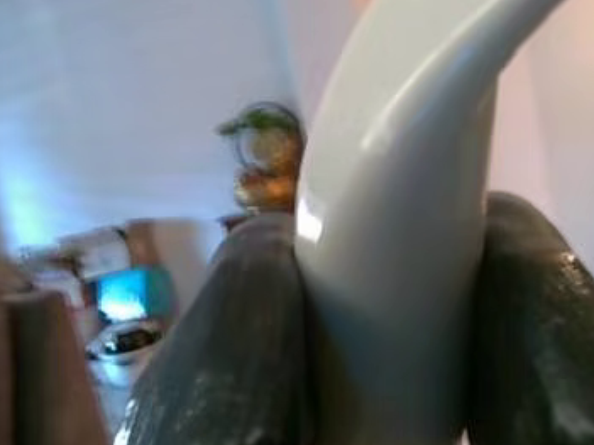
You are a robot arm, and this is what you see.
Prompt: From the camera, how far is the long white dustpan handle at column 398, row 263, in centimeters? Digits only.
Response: 7.0

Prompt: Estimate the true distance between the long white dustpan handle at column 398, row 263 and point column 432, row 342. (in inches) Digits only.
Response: 0.4

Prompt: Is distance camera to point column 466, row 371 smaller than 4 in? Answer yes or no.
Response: yes

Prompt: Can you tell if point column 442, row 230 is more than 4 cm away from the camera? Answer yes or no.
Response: yes

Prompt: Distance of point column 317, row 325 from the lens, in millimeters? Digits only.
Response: 75

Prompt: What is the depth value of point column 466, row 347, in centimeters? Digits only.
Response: 7.6

